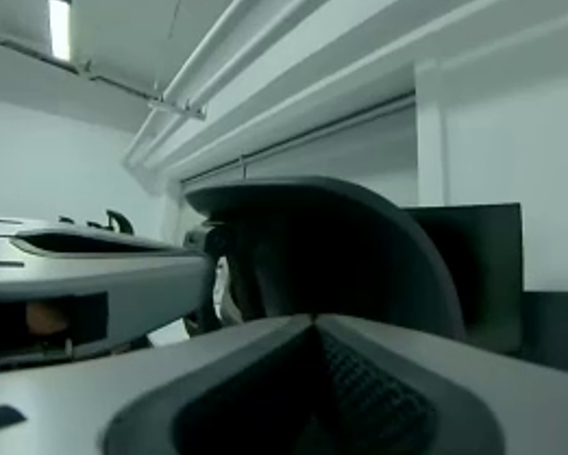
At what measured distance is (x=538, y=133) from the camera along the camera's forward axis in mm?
716

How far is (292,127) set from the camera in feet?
6.202

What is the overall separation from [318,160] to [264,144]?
1.979 ft

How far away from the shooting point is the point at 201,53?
1.494 metres

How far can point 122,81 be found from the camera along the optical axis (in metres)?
4.287

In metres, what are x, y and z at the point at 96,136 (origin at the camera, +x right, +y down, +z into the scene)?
(-2.701, -1.210, 4.284)

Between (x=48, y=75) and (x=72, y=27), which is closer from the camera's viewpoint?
(x=72, y=27)

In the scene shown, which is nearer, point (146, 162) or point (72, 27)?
point (72, 27)

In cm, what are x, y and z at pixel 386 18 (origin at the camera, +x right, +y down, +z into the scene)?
(38.5, -78.4, 104.5)

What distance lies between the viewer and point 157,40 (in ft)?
10.605

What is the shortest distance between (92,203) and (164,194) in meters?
1.122

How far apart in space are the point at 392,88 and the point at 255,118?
1113mm

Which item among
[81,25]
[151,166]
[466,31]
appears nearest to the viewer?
[466,31]

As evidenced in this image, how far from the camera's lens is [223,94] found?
7.473 ft

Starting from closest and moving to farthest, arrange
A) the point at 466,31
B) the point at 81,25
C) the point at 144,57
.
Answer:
the point at 466,31, the point at 81,25, the point at 144,57

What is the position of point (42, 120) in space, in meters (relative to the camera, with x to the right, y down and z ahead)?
(-3.358, -1.315, 3.860)

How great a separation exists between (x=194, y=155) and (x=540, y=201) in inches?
114.80

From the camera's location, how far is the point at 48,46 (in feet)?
11.853

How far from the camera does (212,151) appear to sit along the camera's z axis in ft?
9.244

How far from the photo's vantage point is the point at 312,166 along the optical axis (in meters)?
1.894

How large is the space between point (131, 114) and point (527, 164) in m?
5.054

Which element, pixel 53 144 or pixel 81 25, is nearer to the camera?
pixel 81 25

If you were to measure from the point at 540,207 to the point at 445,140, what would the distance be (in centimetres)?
37.1
